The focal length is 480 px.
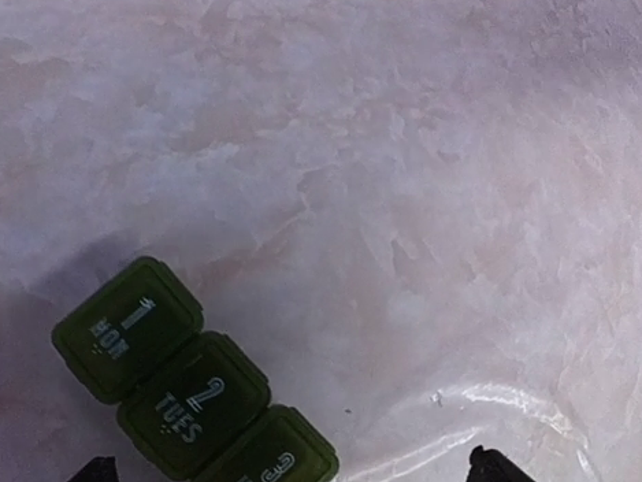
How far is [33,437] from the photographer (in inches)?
5.11

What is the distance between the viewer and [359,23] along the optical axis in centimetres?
22.3

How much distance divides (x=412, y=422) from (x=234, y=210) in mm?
103

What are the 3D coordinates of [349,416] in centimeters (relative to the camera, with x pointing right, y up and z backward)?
(1.1, -6.2, -16.3)

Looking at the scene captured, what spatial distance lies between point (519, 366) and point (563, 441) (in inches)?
1.72

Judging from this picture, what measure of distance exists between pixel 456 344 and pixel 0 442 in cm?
17.1

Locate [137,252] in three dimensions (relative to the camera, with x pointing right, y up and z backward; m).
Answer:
(-0.064, -0.004, -0.160)

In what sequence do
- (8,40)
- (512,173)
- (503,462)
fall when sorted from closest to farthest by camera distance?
1. (503,462)
2. (8,40)
3. (512,173)

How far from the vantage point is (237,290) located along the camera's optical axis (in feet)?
0.544

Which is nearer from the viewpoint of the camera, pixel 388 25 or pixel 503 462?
pixel 503 462

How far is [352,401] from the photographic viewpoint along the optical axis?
165 millimetres

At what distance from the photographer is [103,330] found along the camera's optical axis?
0.126 metres

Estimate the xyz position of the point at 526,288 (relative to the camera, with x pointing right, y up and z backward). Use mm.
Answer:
(92, -21, -202)

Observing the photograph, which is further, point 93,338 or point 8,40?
point 8,40

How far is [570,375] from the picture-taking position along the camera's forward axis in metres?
0.196

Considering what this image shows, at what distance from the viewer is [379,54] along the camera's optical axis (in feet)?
0.721

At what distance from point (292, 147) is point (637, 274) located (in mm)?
199

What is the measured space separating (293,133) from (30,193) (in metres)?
0.105

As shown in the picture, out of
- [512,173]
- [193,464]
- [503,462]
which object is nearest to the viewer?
[503,462]

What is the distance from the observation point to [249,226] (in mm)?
175

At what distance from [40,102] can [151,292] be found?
0.099 m

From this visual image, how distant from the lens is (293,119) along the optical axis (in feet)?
0.638

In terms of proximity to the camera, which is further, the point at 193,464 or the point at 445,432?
the point at 445,432
